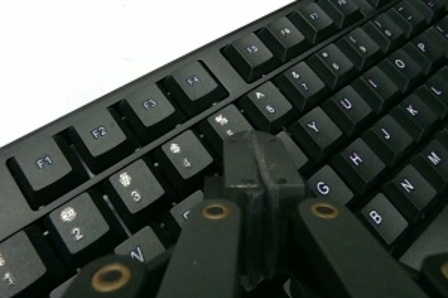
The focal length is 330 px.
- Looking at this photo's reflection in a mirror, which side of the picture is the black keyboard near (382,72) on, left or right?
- Left
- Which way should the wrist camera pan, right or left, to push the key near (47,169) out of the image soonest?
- Right
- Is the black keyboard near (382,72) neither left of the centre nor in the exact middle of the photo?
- Yes
